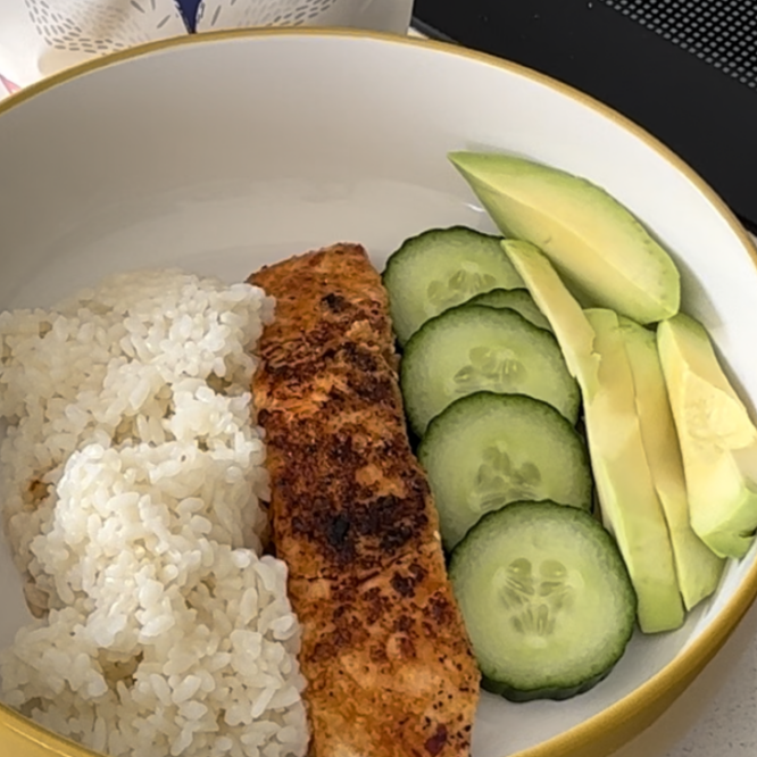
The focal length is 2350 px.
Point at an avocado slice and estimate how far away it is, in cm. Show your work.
Location: (610, 438)
Edge pixels: (518, 240), (672, 629)
Size in the image = sqrt((672 - 518)^2 + (629 - 240)^2) = 418 px
Actual size ≈ 9.5 cm
Depth = focal length * actual size / size in the image = 2350 * 9.5 / 418 = 53.4 cm
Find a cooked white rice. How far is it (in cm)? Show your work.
Location: (143, 523)
Edge pixels: (106, 281), (177, 755)
Size in the image = sqrt((177 - 106)^2 + (755 - 281)^2) = 479 px
Actual size ≈ 10.6 cm
Depth = focal length * actual size / size in the image = 2350 * 10.6 / 479 = 52.0 cm
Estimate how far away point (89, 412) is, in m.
0.547
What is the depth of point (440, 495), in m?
0.538
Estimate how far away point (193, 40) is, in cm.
58.4
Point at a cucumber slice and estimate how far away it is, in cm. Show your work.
Location: (543, 600)
Edge pixels: (518, 502), (566, 698)
Size in the image = sqrt((566 - 518)^2 + (698 - 502)^2) = 202 px
Actual size ≈ 4.4 cm
Depth = focal length * actual size / size in the image = 2350 * 4.4 / 202 = 51.2 cm
